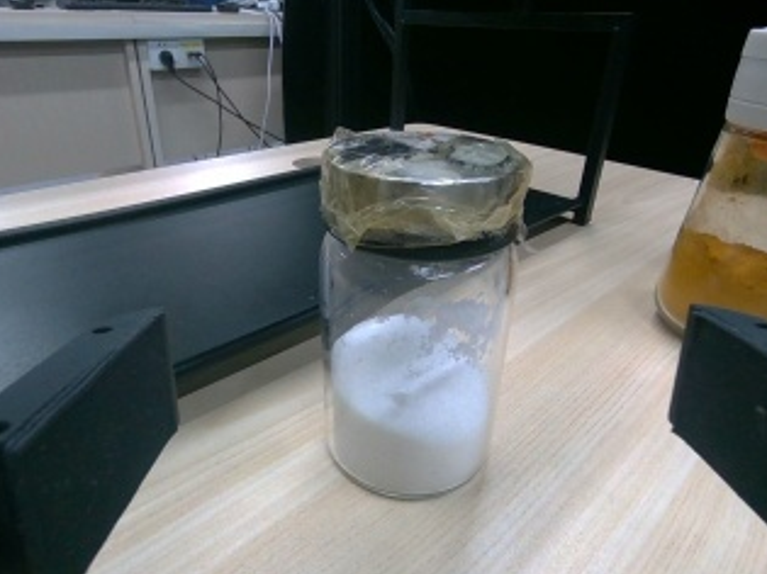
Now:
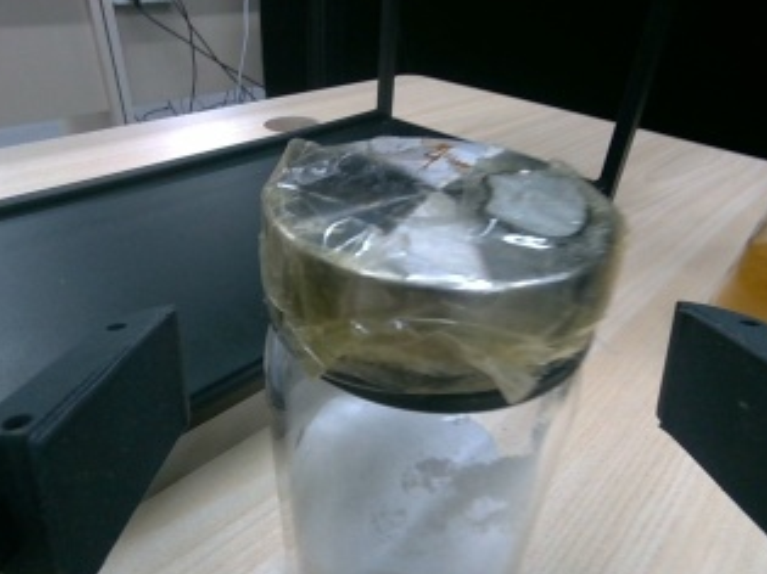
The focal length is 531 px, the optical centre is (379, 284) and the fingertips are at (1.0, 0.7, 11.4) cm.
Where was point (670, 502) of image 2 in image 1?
[615, 412]
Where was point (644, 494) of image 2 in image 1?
[595, 408]
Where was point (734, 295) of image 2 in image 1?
[673, 271]
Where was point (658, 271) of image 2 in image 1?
[626, 266]
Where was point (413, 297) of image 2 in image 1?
[408, 187]
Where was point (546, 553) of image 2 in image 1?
[514, 442]
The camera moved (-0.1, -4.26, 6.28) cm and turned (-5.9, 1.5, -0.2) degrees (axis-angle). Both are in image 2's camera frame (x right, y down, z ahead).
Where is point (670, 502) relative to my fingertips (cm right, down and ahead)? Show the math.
Match in image 1: (615, 412)
Lens distortion: small
Corrected for the turn = (615, 412) rotated by (5.9, -1.5, 0.2) degrees = (594, 355)
Parallax in y = 355 - 502 = -147 px
Pixels from centre = 355 - 284 = 71 px
Depth = (focal length * move down - pixels from centre * move ahead) / parallax = (531 * (-4.26) - 71 * 6.28) / (-147) = (-2262.06 - 445.88) / (-147) = -2707.94 / (-147) = 18.4 cm
Right of the camera = (x - centre x) * depth / focal length = (670 - 379) * 18.4 / 531 = 10.1 cm
Down from the camera = (y - centre y) * depth / focal length = (502 - 284) * 18.4 / 531 = 7.6 cm
Offset = (right, down, depth) - fingertips = (10.1, 7.6, 18.4) - (1.0, 0.7, 11.4) = (9.1, 6.9, 7.0) cm
If I closed now, would that point be between the fingertips? no
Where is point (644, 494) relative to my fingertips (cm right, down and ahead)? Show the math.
Match in image 1: (595, 408)
Lens distortion: small
Corrected for the turn = (595, 408) rotated by (5.9, -1.5, 0.2) degrees = (575, 351)
Parallax in y = 351 - 494 = -143 px
Pixels from centre = 351 - 284 = 67 px
Depth = (focal length * move down - pixels from centre * move ahead) / parallax = (531 * (-4.26) - 67 * 6.28) / (-143) = (-2262.06 - 420.76) / (-143) = -2682.82 / (-143) = 18.8 cm
Right of the camera = (x - centre x) * depth / focal length = (644 - 379) * 18.8 / 531 = 9.4 cm
Down from the camera = (y - centre y) * depth / focal length = (494 - 284) * 18.8 / 531 = 7.4 cm
Offset = (right, down, depth) - fingertips = (9.4, 7.4, 18.8) - (1.0, 0.7, 11.4) = (8.4, 6.7, 7.4) cm
If I closed now, would that point be between the fingertips? no
